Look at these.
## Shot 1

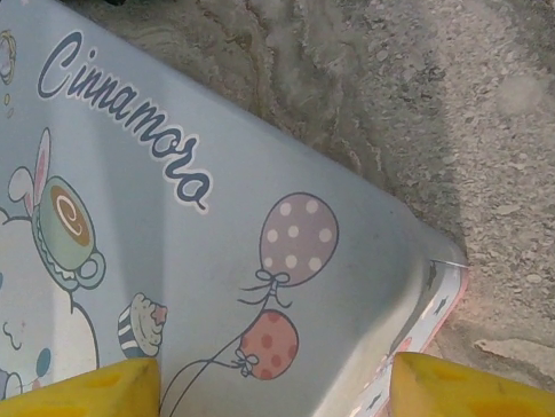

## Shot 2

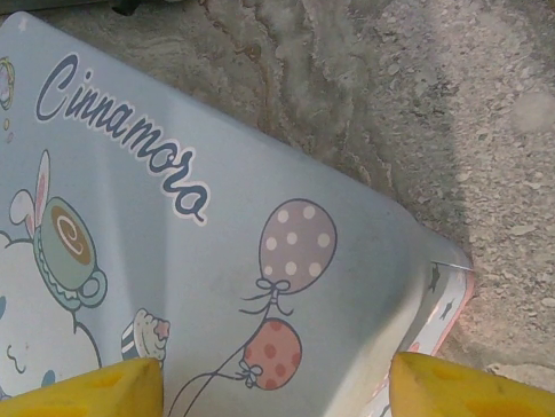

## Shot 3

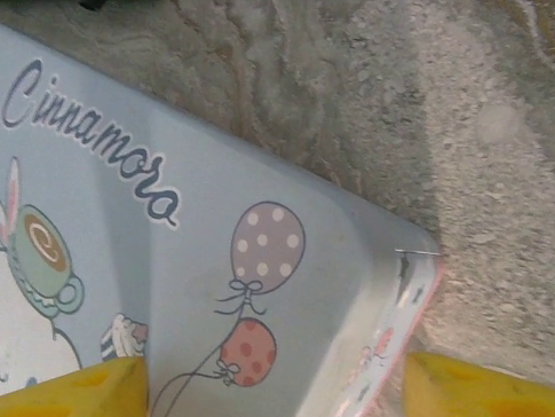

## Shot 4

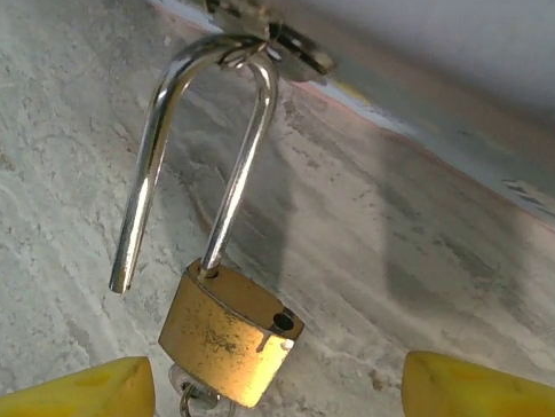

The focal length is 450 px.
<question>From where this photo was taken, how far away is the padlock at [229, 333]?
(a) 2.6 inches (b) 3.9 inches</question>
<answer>(b)</answer>
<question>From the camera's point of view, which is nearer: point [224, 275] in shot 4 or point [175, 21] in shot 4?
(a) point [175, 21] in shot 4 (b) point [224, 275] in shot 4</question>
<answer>(b)</answer>
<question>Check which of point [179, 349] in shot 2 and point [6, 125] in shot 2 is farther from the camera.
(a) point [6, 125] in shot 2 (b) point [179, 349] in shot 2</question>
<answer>(a)</answer>
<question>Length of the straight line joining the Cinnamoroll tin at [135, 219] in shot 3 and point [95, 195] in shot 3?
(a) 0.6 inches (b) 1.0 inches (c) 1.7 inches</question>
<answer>(a)</answer>
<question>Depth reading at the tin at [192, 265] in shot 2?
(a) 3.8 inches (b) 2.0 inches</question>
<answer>(a)</answer>
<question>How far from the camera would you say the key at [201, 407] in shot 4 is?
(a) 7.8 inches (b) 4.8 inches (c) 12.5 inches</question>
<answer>(b)</answer>
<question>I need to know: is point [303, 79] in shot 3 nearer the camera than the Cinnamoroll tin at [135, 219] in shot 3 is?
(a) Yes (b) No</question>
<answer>(b)</answer>
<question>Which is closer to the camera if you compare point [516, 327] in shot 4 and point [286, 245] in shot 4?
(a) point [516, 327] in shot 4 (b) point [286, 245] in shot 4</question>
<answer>(a)</answer>
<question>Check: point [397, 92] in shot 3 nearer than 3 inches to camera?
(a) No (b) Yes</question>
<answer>(a)</answer>
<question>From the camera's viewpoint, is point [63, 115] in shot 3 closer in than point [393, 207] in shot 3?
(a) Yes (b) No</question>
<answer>(a)</answer>
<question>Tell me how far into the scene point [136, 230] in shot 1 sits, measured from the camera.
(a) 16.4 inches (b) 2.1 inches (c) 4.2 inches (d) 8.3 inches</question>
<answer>(c)</answer>
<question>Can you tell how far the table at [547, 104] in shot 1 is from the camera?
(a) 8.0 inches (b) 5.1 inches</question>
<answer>(b)</answer>
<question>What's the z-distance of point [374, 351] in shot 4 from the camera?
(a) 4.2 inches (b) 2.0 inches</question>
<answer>(a)</answer>
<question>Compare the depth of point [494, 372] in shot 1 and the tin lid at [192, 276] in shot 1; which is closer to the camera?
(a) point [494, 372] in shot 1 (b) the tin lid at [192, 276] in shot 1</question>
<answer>(b)</answer>
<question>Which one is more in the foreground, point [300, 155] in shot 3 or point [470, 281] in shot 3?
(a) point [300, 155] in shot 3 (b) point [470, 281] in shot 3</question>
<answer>(b)</answer>
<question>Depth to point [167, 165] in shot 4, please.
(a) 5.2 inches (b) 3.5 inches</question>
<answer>(a)</answer>
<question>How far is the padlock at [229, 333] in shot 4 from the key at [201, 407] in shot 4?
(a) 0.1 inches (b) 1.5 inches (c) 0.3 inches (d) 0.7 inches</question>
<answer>(b)</answer>
